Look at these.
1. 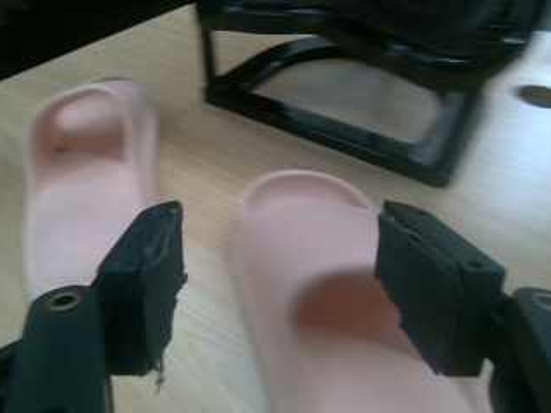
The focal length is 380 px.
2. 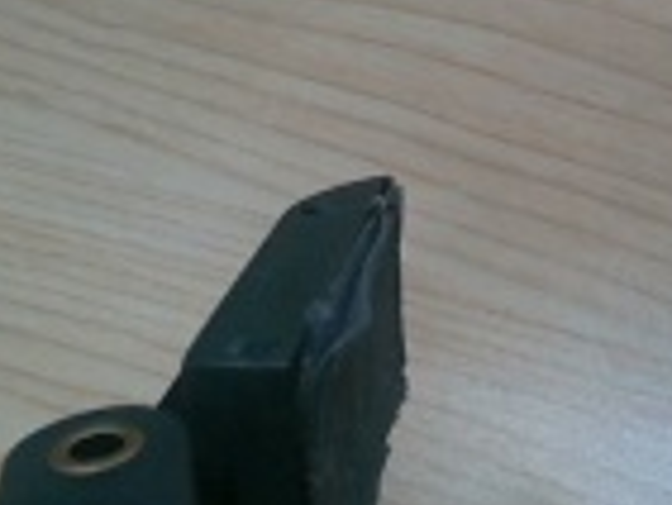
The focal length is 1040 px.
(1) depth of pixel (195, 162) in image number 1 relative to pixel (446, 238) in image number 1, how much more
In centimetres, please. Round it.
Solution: ~25 centimetres
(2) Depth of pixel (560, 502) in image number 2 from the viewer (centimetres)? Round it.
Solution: ~12 centimetres
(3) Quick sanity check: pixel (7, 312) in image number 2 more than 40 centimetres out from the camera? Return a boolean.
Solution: false
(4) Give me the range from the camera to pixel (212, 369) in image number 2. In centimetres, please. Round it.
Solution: ~7 centimetres
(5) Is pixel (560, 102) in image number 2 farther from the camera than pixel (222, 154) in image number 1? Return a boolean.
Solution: false
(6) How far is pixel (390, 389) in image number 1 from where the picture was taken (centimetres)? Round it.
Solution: ~20 centimetres
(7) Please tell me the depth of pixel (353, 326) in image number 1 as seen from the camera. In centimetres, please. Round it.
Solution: ~22 centimetres
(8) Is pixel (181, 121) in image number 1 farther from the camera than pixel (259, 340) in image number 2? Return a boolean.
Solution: true
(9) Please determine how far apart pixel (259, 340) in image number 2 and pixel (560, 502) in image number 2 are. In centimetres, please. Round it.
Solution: ~6 centimetres
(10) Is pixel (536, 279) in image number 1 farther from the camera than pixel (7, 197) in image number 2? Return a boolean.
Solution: true
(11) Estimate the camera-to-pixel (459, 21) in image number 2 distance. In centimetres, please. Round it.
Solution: ~17 centimetres
